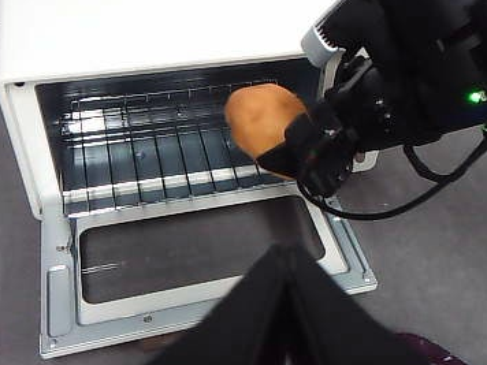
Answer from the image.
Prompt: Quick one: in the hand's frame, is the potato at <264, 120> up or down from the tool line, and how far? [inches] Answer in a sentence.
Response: Move the gripper 4 in down.

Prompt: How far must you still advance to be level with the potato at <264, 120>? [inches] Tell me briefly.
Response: Estimated 15 in.

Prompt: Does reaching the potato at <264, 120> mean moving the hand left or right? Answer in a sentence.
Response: The answer is left.

